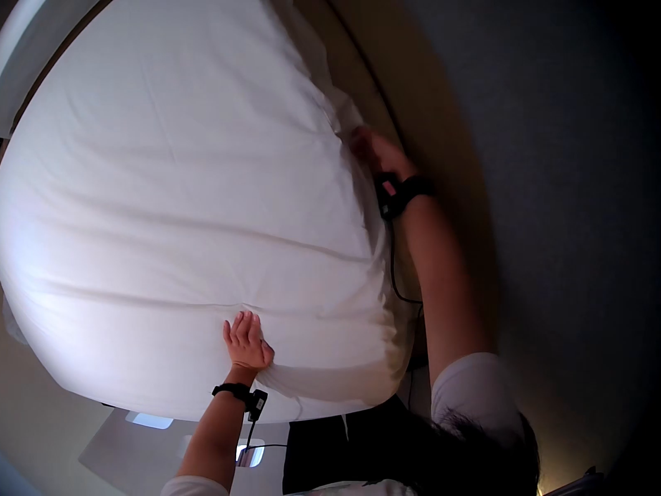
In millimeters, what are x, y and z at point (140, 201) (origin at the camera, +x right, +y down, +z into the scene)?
(-345, -87, 362)

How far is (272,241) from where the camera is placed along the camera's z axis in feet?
1.262

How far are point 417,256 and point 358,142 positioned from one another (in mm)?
232

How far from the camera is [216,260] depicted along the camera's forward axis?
0.400 meters

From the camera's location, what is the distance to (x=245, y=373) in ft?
1.500

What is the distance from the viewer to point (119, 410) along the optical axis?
1.223 metres

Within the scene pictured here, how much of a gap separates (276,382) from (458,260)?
43.9 centimetres

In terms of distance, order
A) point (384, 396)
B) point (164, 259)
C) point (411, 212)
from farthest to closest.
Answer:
1. point (384, 396)
2. point (164, 259)
3. point (411, 212)

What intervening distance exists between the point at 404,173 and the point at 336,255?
0.173 metres

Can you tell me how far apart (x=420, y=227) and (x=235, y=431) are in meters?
0.450

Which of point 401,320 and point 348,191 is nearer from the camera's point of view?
point 348,191

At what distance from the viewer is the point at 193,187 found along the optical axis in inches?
14.01

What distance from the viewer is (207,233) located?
0.382m

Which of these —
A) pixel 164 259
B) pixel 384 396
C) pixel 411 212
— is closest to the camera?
pixel 411 212

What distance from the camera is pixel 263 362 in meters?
0.466

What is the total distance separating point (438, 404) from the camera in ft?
0.660

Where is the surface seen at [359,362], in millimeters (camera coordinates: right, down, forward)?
(61, 222, 455)

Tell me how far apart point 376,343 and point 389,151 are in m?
0.335

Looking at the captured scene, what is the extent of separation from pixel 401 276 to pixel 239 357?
0.360m

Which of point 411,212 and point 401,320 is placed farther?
point 401,320

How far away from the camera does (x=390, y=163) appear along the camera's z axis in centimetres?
40.9

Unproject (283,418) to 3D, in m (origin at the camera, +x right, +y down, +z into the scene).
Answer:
(-0.100, 0.424, 0.517)
